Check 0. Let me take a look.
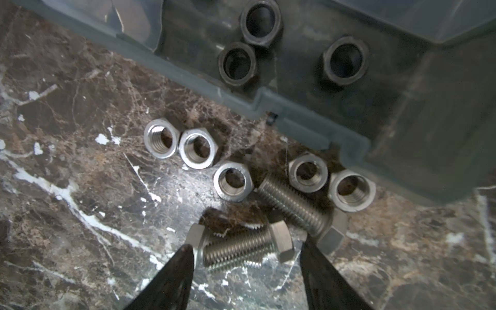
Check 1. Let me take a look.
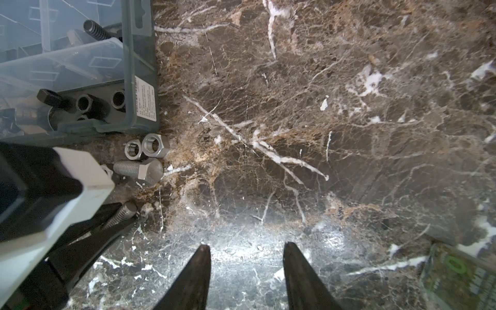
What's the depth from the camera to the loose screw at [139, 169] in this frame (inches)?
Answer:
7 inches, roughly.
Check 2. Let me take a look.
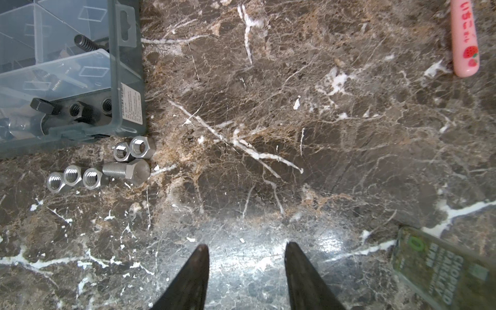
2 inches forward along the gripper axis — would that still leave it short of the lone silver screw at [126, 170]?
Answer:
yes
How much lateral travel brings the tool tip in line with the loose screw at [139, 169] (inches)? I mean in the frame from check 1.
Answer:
Roughly 4 inches to the left for the loose screw at [139, 169].
